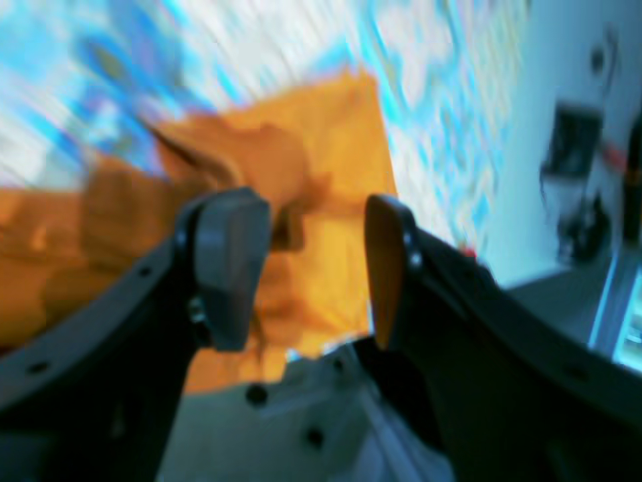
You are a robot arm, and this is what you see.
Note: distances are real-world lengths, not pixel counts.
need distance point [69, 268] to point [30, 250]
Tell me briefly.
Looks like 1.7cm.
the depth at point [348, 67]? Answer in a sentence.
I'd say 23.1cm.
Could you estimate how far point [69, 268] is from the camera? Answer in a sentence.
It's about 16.2cm away.
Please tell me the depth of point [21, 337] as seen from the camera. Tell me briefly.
Approximately 15.4cm.
